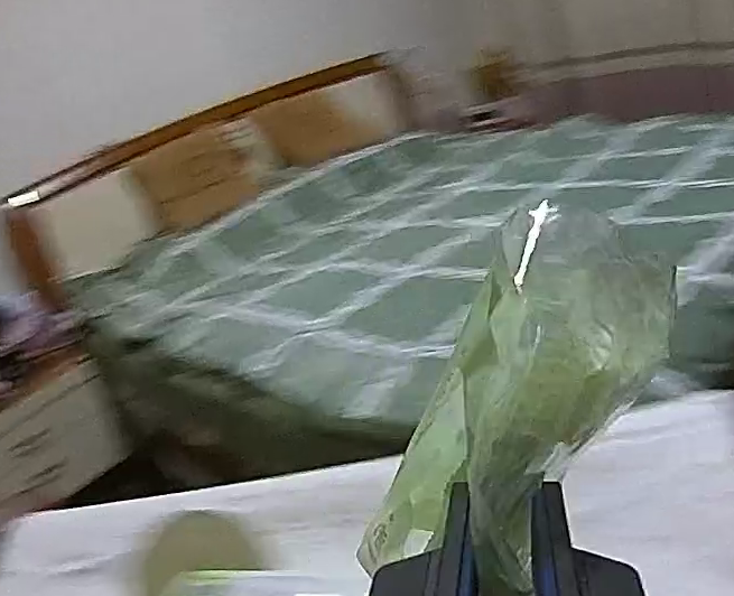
Tell me how far it is between the spot at pixel (700, 10) and the spot at pixel (261, 283). (in meters) Use a full sentence. The Euclidean distance from the spot at pixel (700, 10) to the spot at pixel (261, 283) measures 2.22 meters.
Give the pixel coordinates of a crumpled green plastic wrapper. (554, 354)
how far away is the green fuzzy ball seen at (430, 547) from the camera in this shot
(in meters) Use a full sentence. I don't see the green fuzzy ball anywhere in the frame.
